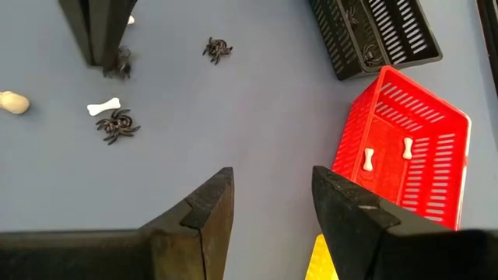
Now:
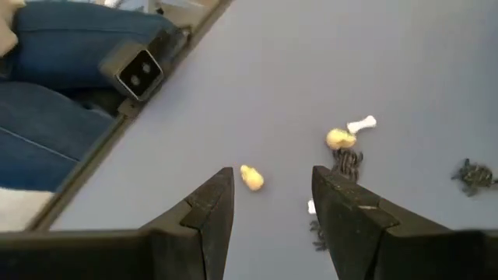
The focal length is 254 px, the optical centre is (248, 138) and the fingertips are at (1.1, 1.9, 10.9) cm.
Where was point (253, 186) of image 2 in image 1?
[16, 109]
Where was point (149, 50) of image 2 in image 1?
out of view
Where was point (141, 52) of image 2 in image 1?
out of view
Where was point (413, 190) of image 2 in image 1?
[178, 70]
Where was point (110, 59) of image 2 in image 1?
out of view
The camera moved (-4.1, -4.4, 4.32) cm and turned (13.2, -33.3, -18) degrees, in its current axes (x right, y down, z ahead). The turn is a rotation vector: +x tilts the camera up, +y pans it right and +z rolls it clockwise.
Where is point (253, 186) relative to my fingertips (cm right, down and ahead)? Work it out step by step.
Match in image 1: (16, 109)
Lens distortion: small
Without the rotation = (16, 109) rotated by (-13.2, 33.3, 18) degrees = (214, 136)
Shift in y = 136 - 186 = -50 px
Pixels from centre = 136 - 138 = -2 px
Depth = (focal length × move down - pixels from centre × move ahead) / shift = (254 × (-4.4) - (-2) × 4.32) / (-50) = (-1117.6 - (-8.64)) / (-50) = -1108.96 / (-50) = 22.2 cm
Right of the camera = (x - centre x) × depth / focal length = (253 - 248) × 22.2 / 254 = 0.4 cm
Down from the camera = (y - centre y) × depth / focal length = (186 - 138) × 22.2 / 254 = 4.2 cm
Offset = (right, down, depth) - fingertips = (0.4, 4.2, 22.2) - (1.1, 1.9, 10.9) = (-0.7, 2.3, 11.3) cm
Between the fingers? no
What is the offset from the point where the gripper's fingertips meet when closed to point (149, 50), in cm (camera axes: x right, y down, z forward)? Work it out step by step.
Match in image 1: out of view, so can't triangulate
Estimated depth ≈ 26.6 cm
Right of the camera ≈ -10.5 cm
Down from the camera ≈ -9.3 cm
Offset = (right, down, depth) - fingertips = (-10.5, -9.3, 26.6) - (1.1, 1.9, 10.9) = (-11.6, -11.2, 15.7) cm
Between the fingers? no
